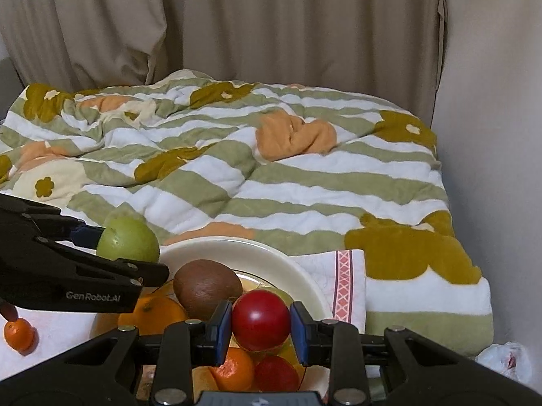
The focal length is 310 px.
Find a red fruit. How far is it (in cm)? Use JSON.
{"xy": [261, 320], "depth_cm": 12.8}
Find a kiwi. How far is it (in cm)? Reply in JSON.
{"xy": [208, 285], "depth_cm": 24.1}
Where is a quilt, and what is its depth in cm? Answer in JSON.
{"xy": [255, 169], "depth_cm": 73.0}
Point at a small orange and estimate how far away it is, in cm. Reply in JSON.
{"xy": [20, 333], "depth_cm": 22.8}
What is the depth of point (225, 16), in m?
1.026
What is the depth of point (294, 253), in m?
0.477
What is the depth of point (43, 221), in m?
0.184
